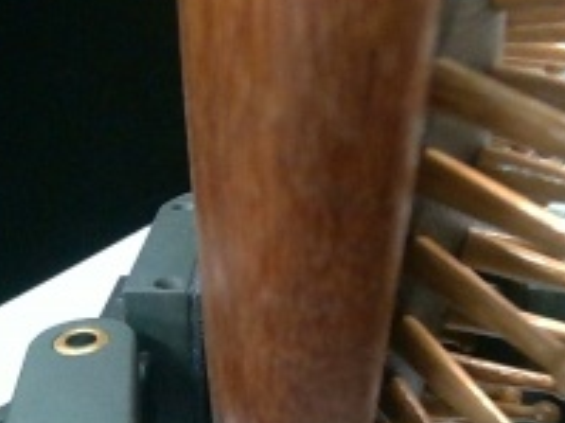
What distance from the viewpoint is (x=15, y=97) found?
1160mm

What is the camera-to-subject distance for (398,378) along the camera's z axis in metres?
0.072

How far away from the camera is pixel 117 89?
4.245ft

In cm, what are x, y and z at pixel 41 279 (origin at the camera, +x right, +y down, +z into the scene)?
(-50.8, 14.4, 129.3)

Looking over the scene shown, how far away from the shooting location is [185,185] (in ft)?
4.835

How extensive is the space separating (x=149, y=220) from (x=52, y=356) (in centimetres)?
138.7

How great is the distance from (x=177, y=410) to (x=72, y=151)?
1.262 meters

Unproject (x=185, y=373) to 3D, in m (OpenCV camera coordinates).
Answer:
(-0.013, 0.021, 0.080)

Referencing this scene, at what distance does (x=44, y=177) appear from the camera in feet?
4.061

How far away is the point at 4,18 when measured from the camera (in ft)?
3.636

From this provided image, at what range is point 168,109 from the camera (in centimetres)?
138.6

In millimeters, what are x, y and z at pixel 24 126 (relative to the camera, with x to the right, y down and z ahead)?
(-491, -160, 1185)

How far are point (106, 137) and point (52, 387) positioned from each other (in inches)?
51.08

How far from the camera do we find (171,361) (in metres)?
0.079

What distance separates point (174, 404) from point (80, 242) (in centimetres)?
132.1

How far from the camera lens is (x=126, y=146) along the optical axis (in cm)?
134.4
